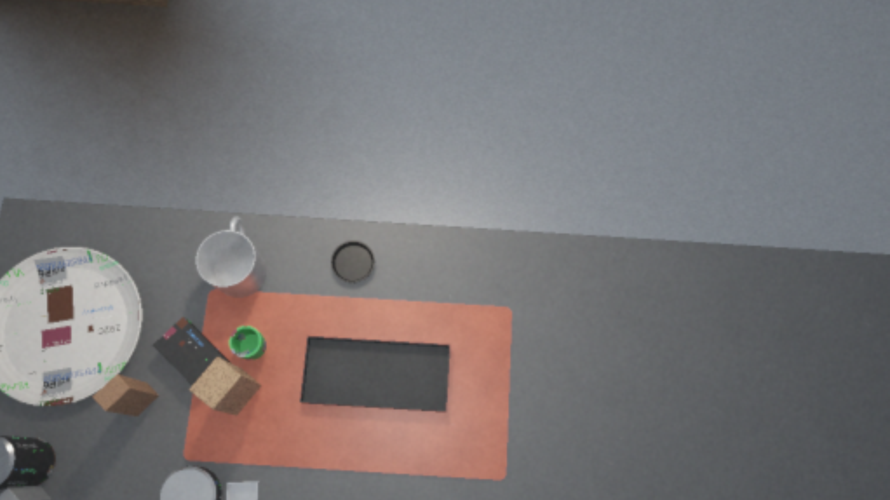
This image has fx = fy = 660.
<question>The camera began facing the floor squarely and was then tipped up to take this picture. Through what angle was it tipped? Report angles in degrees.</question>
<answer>18 deg</answer>
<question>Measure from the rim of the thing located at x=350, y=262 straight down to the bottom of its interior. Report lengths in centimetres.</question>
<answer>0.9 centimeters</answer>
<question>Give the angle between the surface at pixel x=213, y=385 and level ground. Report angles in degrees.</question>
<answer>0 deg</answer>
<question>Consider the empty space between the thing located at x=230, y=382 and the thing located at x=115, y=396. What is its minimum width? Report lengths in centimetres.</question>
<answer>9.0 centimeters</answer>
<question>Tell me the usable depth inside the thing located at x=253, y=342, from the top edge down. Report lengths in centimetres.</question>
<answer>3.8 centimeters</answer>
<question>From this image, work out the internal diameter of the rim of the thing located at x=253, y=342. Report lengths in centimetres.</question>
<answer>4.2 centimeters</answer>
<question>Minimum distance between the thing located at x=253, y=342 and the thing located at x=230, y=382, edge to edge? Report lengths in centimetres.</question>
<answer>1.4 centimeters</answer>
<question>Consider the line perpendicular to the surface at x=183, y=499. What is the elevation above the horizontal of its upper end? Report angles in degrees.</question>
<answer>90 deg</answer>
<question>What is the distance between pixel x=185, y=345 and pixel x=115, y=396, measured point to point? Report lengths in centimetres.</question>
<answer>12.8 centimeters</answer>
